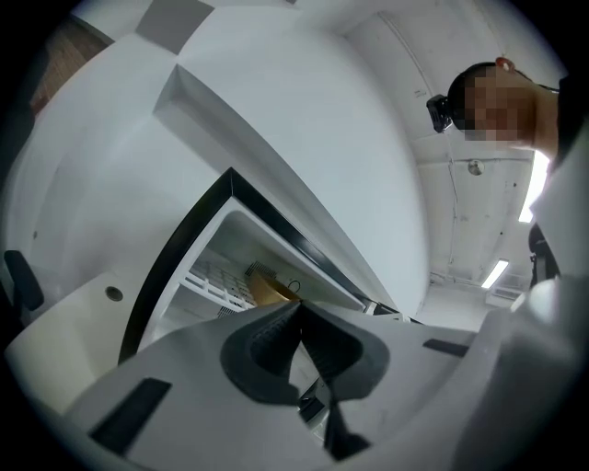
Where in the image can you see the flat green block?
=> There isn't a flat green block in this view.
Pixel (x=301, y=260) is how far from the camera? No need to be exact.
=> Depth: 189 mm.
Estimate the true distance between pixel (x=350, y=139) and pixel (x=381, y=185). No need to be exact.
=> My estimate is 389 mm.
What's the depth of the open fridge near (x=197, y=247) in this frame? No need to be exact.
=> Depth: 121 mm.
